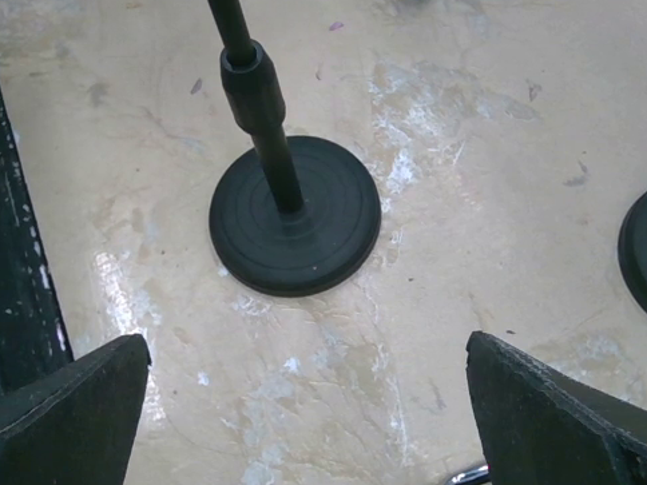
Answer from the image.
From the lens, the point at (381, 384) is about 32.9 cm away.
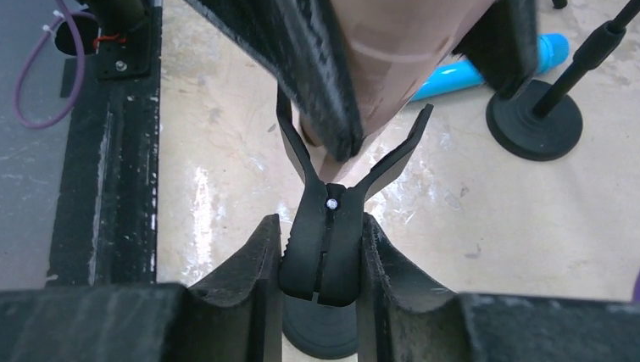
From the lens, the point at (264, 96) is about 47.6 cm away.
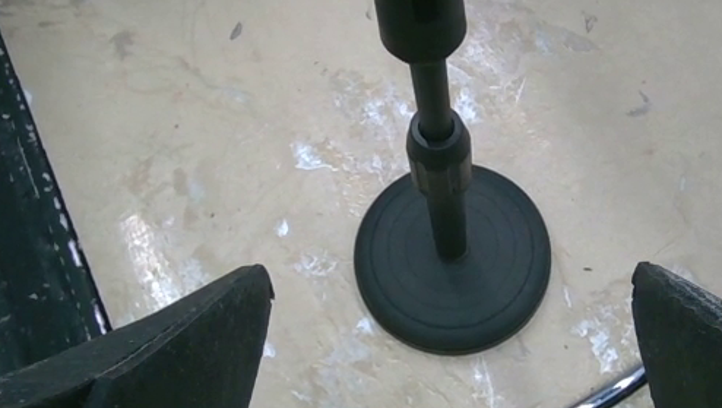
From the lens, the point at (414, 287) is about 34.5 cm away.
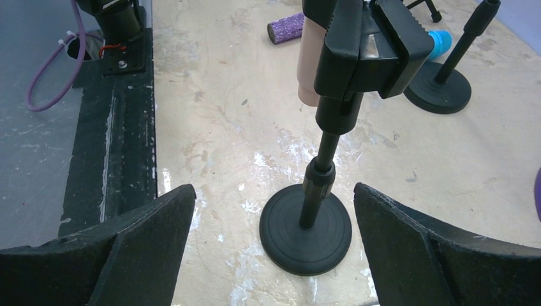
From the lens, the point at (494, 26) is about 56.4 cm away.
